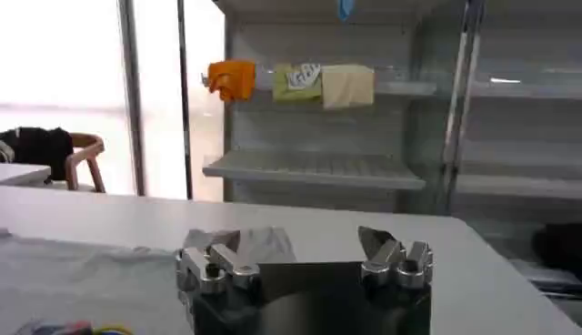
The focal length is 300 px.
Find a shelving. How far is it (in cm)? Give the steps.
Position in the image: (326, 168)
Edge pixels: (216, 161), (413, 174)
Size in pixels = √((413 - 216)² + (174 - 161)²) = 197 px
Physical size ≈ 85.3 cm
Depth = focal length × physical size / size in pixels = 300 × 85.3 / 197 = 129.9 cm
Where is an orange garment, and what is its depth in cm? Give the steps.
Position in the image: (231, 74)
Edge pixels: (209, 81), (254, 81)
Size in pixels = 254 - 209 = 45 px
Physical size ≈ 17.4 cm
Depth = focal length × physical size / size in pixels = 300 × 17.4 / 45 = 116.0 cm
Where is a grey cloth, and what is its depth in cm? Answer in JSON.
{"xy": [67, 281], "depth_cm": 38.4}
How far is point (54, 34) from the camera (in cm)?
182.8
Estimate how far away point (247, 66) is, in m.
1.13
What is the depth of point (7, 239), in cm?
48.3
